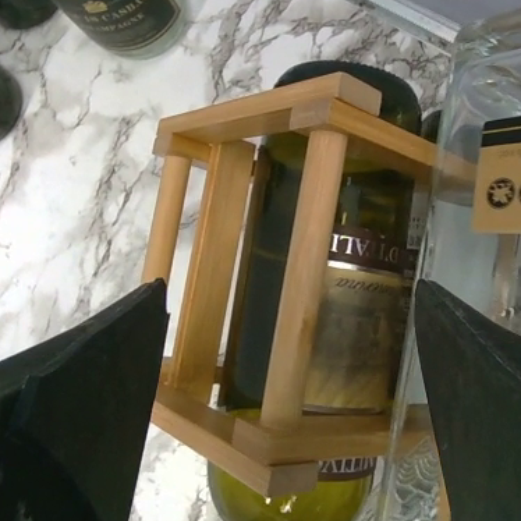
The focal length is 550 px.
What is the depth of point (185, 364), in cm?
24.5
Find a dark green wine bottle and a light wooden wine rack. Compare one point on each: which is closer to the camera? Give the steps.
Dark green wine bottle: at (354, 364), depth ≈ 21.7 cm
Light wooden wine rack: at (273, 452), depth ≈ 16.1 cm
Compare the depths: 16.1 < 21.7
Answer: light wooden wine rack
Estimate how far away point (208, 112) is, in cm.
23.0
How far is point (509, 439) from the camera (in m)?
0.079
